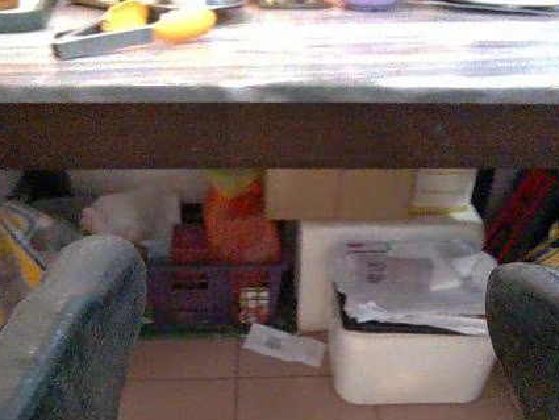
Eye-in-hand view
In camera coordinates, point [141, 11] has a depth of 66.0 cm.
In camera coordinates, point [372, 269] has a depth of 97.5 cm.
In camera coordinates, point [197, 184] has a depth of 119.4 cm.
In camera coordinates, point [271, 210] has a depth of 105.2 cm.
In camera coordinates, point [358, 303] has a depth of 89.8 cm.
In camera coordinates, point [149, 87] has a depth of 46.5 cm.
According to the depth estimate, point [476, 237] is 105.6 cm from the camera.
